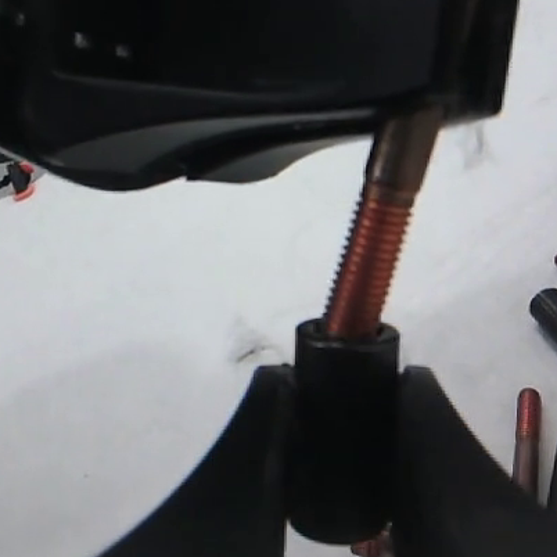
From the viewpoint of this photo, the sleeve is 104mm away.
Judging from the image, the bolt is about 37mm long.
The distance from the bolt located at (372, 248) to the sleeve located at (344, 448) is 31mm.
